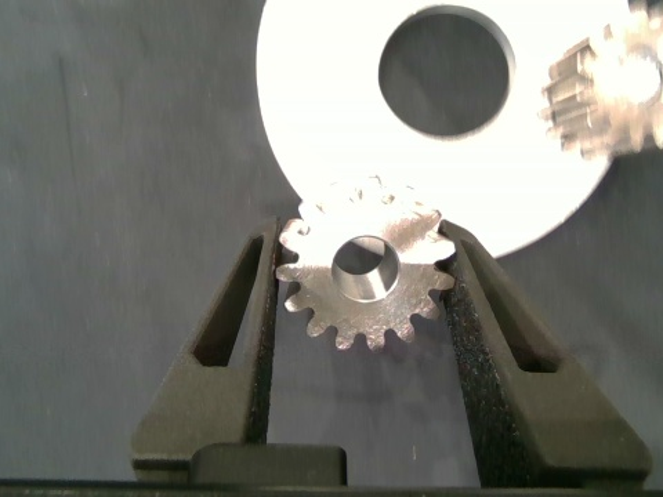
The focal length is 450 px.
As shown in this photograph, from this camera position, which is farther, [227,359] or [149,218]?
[149,218]

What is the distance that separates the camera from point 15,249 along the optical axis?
0.171m

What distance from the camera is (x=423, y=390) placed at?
0.606ft

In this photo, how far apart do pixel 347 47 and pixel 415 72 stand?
0.091 feet

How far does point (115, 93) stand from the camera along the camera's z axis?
0.547 feet

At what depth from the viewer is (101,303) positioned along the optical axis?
175 millimetres

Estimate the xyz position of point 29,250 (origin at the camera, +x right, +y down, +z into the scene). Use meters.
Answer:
(-0.118, 0.001, 0.172)

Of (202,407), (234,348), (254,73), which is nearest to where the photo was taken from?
(202,407)

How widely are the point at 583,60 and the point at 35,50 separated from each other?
19.3 cm

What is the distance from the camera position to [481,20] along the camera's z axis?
0.166m

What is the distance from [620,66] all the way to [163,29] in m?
0.156

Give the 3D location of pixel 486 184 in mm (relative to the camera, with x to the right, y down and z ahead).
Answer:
(58, -24, 168)

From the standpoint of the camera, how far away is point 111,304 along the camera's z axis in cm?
17.5

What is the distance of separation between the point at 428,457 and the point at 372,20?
17.4 centimetres

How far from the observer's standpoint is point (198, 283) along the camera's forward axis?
0.176 metres

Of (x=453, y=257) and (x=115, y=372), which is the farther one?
(x=115, y=372)

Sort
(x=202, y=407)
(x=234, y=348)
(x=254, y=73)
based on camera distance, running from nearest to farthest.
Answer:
(x=202, y=407) < (x=234, y=348) < (x=254, y=73)

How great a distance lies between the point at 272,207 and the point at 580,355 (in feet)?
0.459

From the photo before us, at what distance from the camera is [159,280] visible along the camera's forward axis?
0.175m

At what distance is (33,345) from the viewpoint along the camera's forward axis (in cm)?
17.6

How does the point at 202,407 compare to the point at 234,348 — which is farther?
the point at 234,348

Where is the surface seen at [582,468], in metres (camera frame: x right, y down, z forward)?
(0.035, 0.031, 0.064)

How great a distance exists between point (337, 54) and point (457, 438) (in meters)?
0.160
